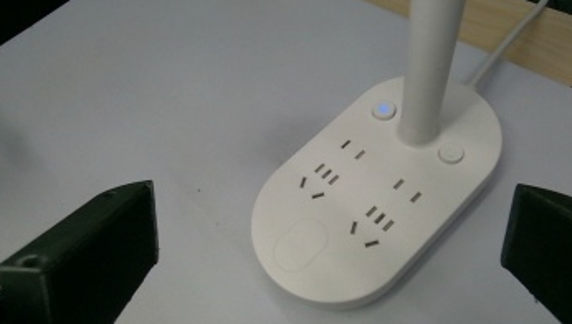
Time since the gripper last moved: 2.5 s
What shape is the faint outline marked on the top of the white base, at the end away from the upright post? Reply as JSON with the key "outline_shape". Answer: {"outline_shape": "oval"}
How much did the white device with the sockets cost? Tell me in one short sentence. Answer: I can't tell its price from the photo.
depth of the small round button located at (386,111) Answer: 24 cm.
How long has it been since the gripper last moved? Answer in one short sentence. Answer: It has been 2.5 s since the gripper last moved.
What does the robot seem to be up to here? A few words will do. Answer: Approaching a white power strip
